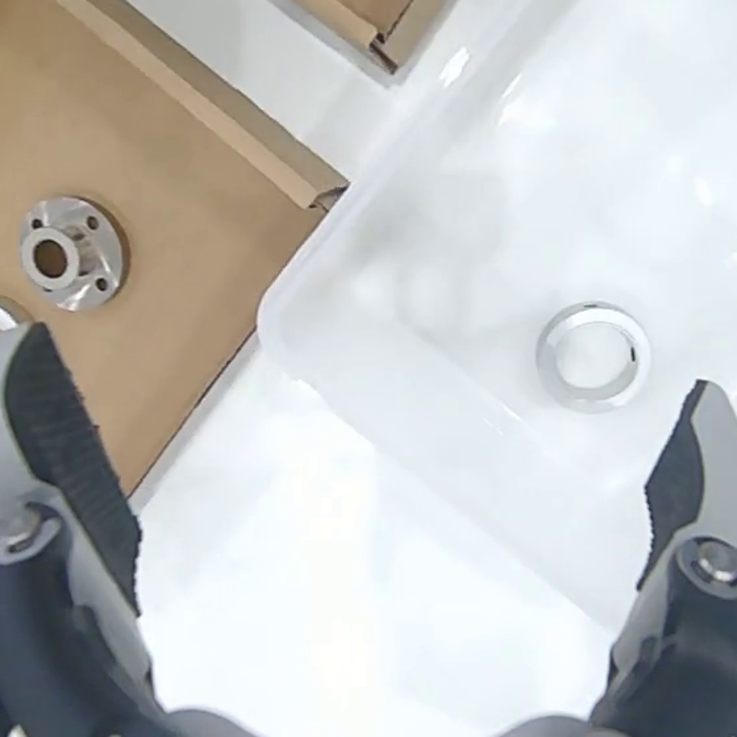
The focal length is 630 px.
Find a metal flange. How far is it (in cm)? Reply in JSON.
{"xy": [67, 259], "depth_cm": 30.2}
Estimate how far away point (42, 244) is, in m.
0.29
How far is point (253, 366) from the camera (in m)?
0.32
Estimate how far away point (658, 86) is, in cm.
25.5
